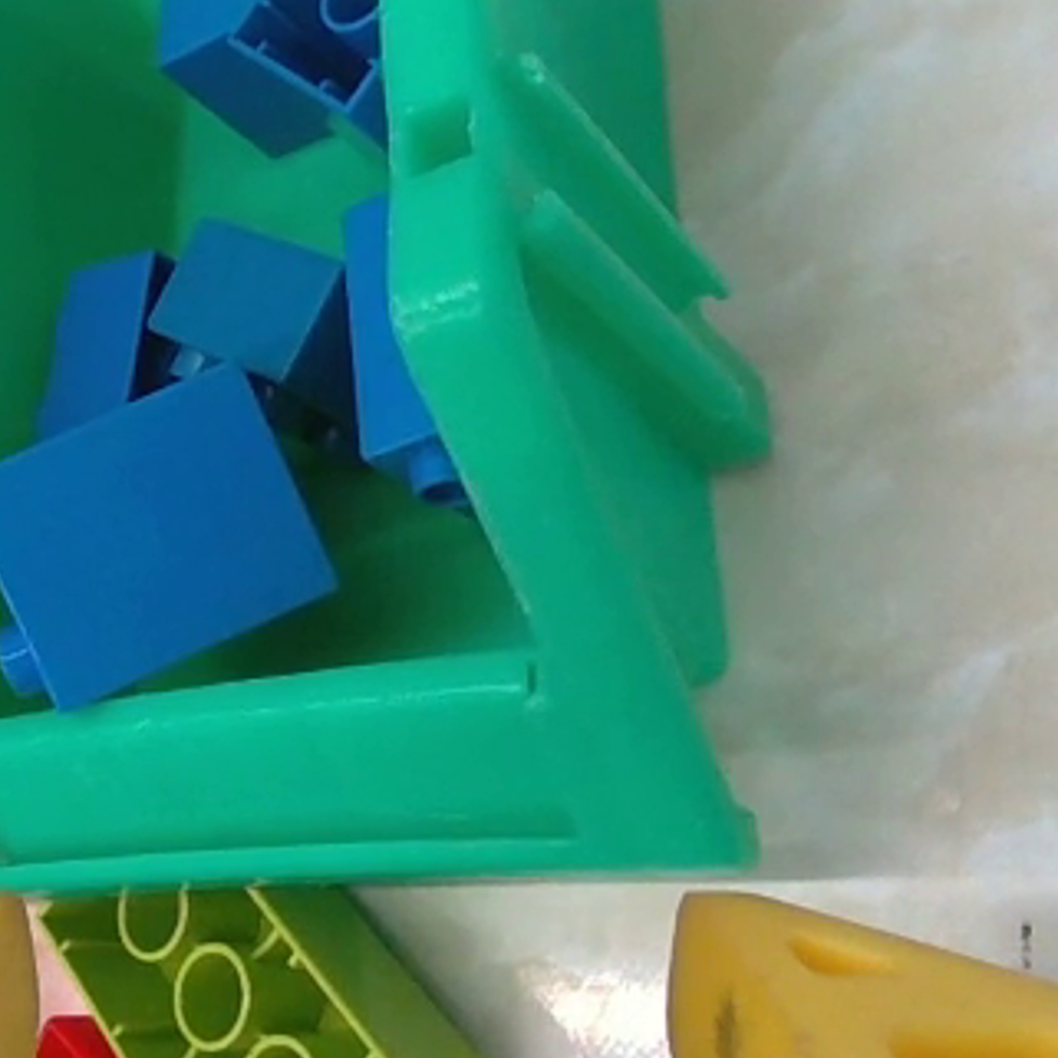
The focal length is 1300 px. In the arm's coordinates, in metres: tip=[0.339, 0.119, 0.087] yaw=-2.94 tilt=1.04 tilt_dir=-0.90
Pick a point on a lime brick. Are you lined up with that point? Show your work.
Lime brick: pixel (248, 1036)
Going straight down, the gripper lands at: (760, 991)
Error right in the picture ≈ -0.059 m
Error up in the picture ≈ -0.004 m
Picture right, in the arm's axes = (cos(yaw), sin(yaw)) = (cos(-2.94), sin(-2.94)) = (-0.980, -0.200)
Picture up, in the arm's axes = (-sin(yaw), cos(yaw)) = (0.200, -0.980)
Move = error right × picture right + error up × picture up = -0.059 × (-0.980, -0.200) + (-0.004) × (0.200, -0.980) = (0.057, 0.016) m
New position = tip + move = (0.339, 0.119) + (0.057, 0.016) = (0.396, 0.135) m
Length of the move = √(0.057² + 0.016²) = 0.059 m
Lined up (within 0.02 m)? 0.059 ≥ 0.02, so no
